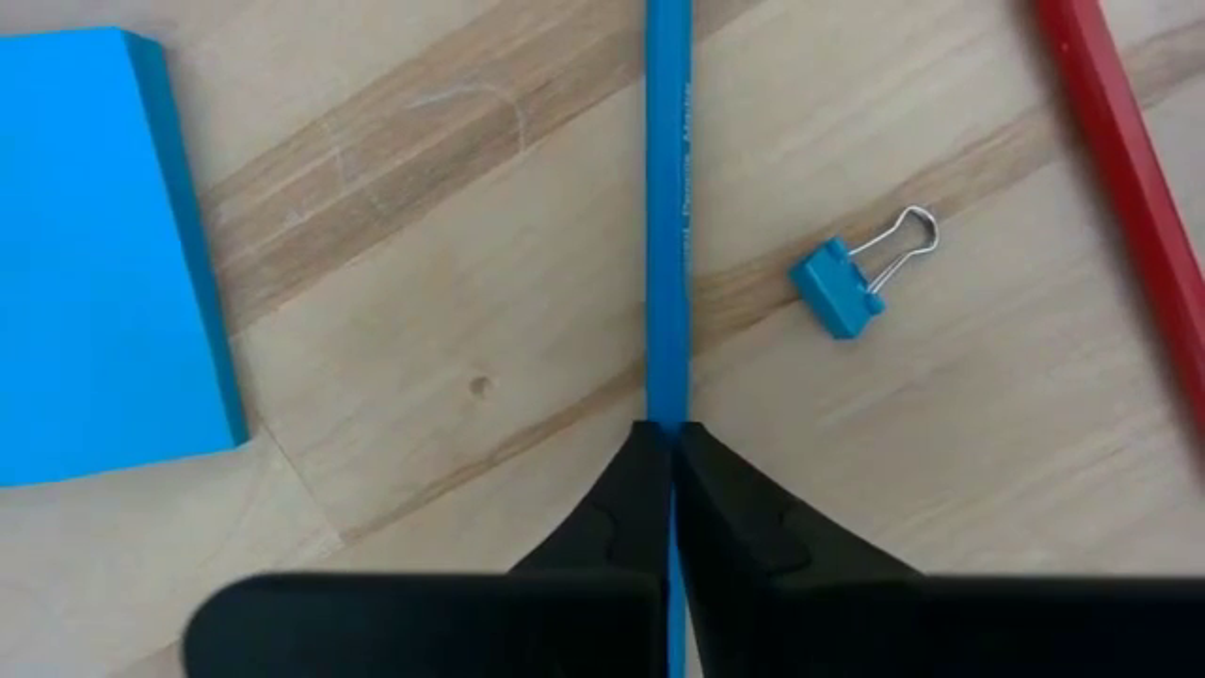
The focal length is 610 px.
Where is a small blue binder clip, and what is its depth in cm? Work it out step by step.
Position in the image: (842, 298)
Edge pixels: (816, 311), (919, 207)
Apparent span = sqrt((919 - 816)^2 + (311 - 207)^2) = 146 px
True span ≈ 2.5 cm
Distance = focal length * true span / apparent span = 610 * 2.5 / 146 = 10.4 cm
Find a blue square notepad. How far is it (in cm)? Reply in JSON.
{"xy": [119, 398], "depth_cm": 11.0}
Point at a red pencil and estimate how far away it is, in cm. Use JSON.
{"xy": [1077, 34], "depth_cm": 9.3}
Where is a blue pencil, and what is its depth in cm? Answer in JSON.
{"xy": [667, 162], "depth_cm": 9.9}
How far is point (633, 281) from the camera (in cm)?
10.7
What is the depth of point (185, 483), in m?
0.12
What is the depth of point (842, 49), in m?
0.10
